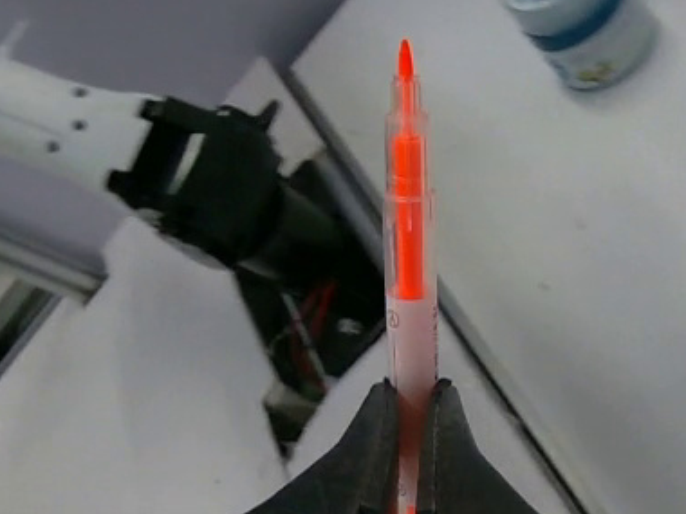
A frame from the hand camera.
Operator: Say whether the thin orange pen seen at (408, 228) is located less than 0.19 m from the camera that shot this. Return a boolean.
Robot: True
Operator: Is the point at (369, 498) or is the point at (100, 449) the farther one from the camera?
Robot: point at (100, 449)
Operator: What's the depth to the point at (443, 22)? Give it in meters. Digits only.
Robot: 0.550
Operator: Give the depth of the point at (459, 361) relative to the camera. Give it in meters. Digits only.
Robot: 0.387
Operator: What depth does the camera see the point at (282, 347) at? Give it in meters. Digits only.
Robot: 0.511
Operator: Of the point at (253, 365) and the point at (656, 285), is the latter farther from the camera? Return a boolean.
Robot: False
